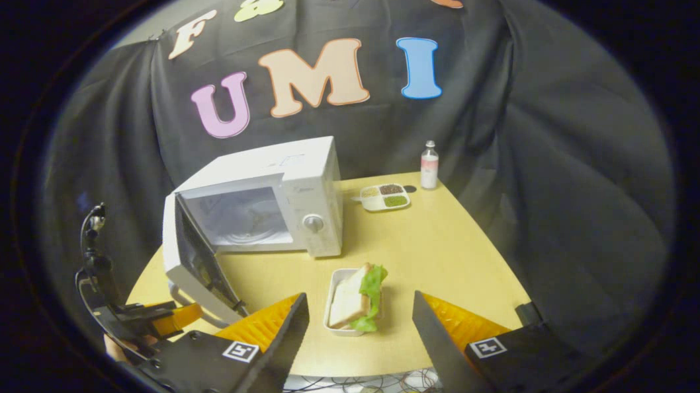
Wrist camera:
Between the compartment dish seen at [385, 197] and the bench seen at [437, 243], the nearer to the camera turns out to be the bench.
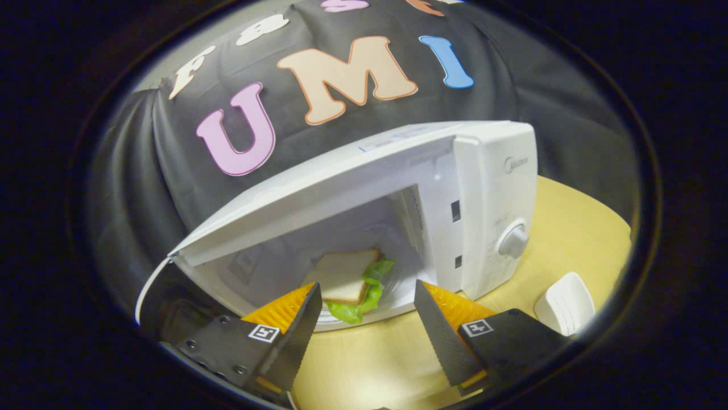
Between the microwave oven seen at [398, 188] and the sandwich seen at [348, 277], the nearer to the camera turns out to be the microwave oven.
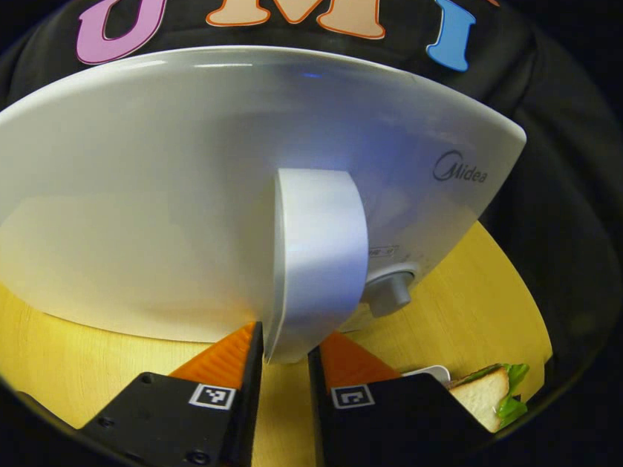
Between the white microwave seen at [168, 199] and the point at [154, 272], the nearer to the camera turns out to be the white microwave seen at [168, 199].
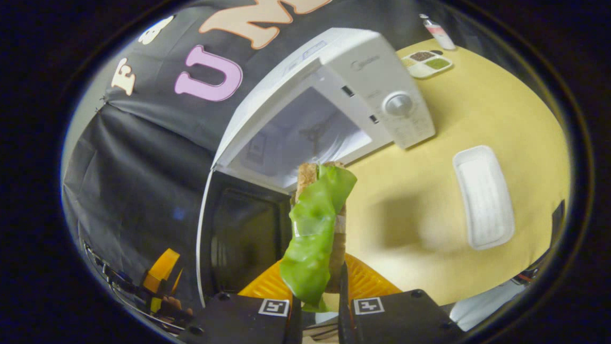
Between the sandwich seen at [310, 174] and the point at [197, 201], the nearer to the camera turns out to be the sandwich seen at [310, 174].
